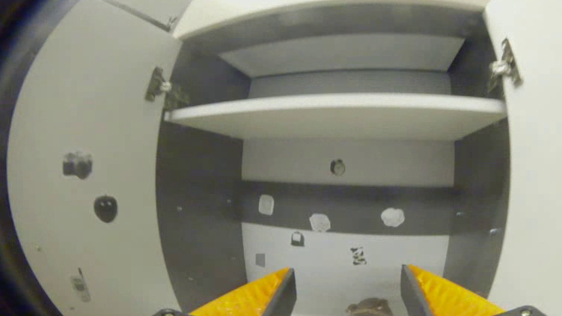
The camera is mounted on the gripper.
> Is the point at (416,122) nearer the camera than the point at (523,117) is?
no
> Can you tell me which is farther away, the point at (184,297) or the point at (230,263)?
point at (230,263)
> How far back from the lens is the point at (388,168) (inches)? Digits only.
18.6
